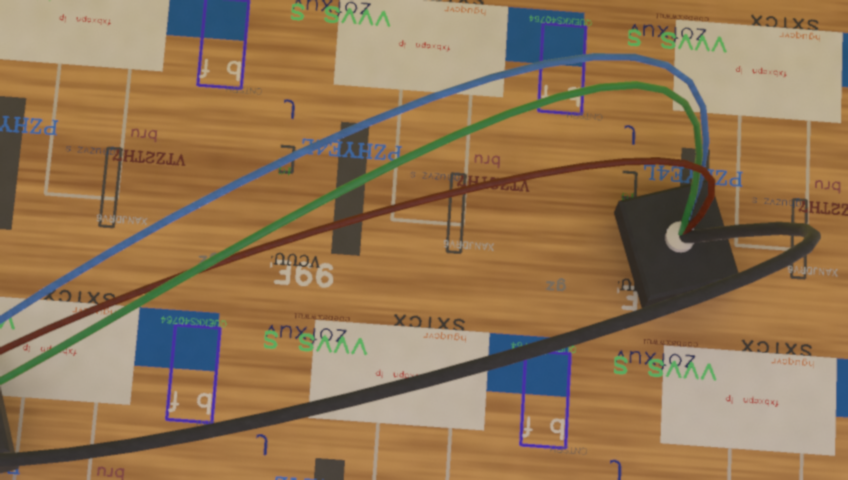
Less than 200 cm between the lens and the point at column 477, row 427?
=> yes
Quick one: depth of the point at column 377, row 52, in centimeters?
=> around 146 cm
please estimate depth for the point at column 657, row 251
Measure in centimeters.
=> around 140 cm
Tell me the distance from the viewpoint to the point at column 257, row 304. Measure in centimeters.
=> around 141 cm
how far away is the point at column 729, row 93 from the camera in this shot
Measure in centimeters.
=> around 146 cm
How far are the point at column 377, row 52 and the point at column 257, row 304 from each other, in centimeters?
=> around 16 cm
What's the distance from my viewpoint to the point at column 429, row 266, in centimeters?
=> around 142 cm
